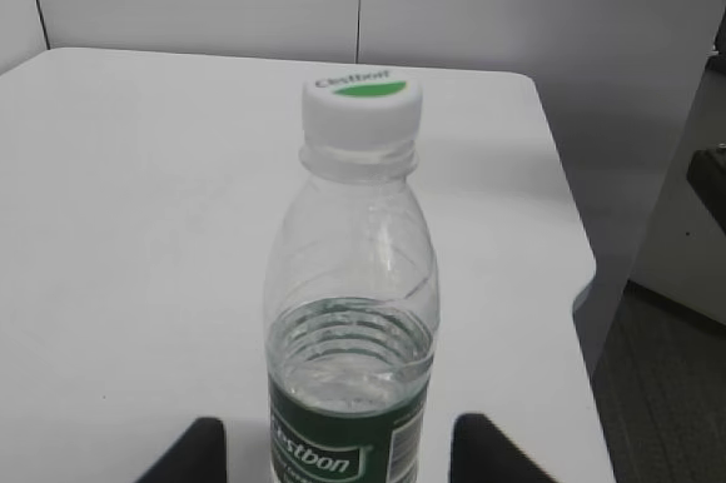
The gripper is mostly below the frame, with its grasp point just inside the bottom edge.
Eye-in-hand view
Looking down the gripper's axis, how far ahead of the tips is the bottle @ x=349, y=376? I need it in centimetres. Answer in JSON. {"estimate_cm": 6.7}
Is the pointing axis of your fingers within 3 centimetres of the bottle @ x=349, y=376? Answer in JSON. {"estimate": true}
